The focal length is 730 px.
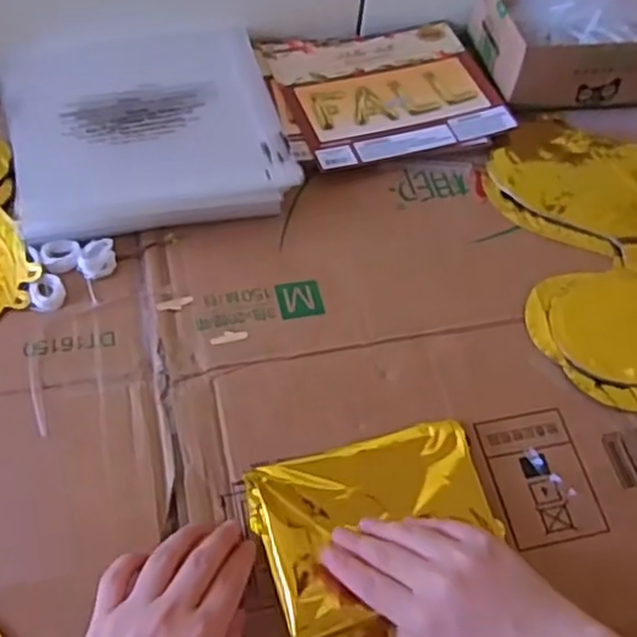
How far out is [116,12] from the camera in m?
0.67

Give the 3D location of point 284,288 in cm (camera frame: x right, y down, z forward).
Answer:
(-2.6, -2.3, 56.7)

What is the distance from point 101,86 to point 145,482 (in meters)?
0.37

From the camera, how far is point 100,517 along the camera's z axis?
0.46m

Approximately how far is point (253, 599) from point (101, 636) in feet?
0.30

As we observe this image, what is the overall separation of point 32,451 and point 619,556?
1.279 feet

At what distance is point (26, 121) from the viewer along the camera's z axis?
61.5 centimetres

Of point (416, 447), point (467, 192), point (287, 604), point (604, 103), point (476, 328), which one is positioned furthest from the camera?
point (604, 103)

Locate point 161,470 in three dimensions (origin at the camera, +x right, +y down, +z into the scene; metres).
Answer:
(-0.103, 0.100, 0.480)

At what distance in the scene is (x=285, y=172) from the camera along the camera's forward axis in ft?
1.94

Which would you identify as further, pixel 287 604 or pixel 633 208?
pixel 633 208

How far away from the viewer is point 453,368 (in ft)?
1.78

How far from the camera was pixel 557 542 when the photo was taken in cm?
48.2

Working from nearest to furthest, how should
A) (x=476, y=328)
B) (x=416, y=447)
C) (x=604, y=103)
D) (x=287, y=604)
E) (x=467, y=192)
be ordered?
(x=287, y=604) < (x=416, y=447) < (x=476, y=328) < (x=467, y=192) < (x=604, y=103)

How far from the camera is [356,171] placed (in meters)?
0.64

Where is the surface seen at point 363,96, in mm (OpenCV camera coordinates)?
(42, -206, 681)

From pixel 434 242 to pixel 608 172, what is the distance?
0.18 meters

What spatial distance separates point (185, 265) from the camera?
1.876 feet

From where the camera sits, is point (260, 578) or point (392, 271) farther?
point (392, 271)

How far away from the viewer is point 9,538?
17.42 inches

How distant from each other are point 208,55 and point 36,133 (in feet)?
0.58

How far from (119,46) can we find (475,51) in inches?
13.73

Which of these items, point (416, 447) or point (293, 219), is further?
point (293, 219)
